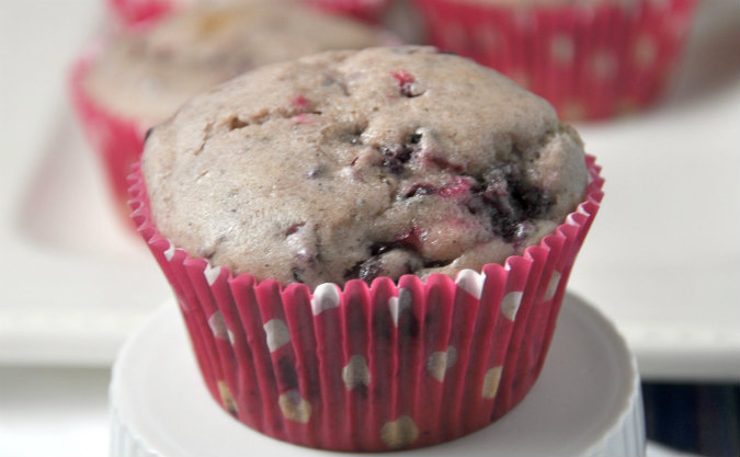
**Question:** How far back from the lens is the polka dot paper wrapper at pixel (372, 341)?
**Answer:** about 214 millimeters

**Question:** Could you estimate how far the muffin top at pixel (362, 168) is from the camera?
**Answer:** about 215 millimeters

**Question:** Camera distance of the point at (314, 282)?
**Answer:** about 209 millimeters

